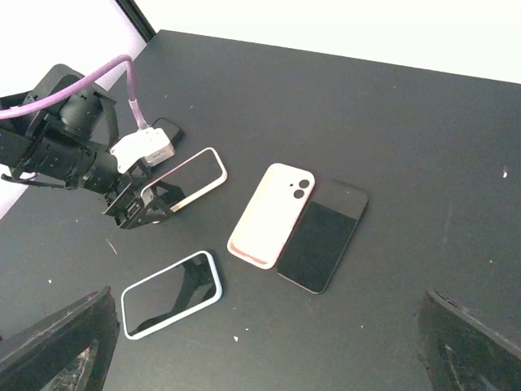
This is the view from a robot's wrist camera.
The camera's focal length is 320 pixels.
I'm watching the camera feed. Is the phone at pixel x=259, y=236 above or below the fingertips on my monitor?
above
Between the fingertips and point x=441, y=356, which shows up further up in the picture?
the fingertips
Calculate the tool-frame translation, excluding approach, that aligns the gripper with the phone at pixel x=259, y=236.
0.2 inches left, 6.8 inches down
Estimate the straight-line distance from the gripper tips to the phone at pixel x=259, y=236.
13.8 inches
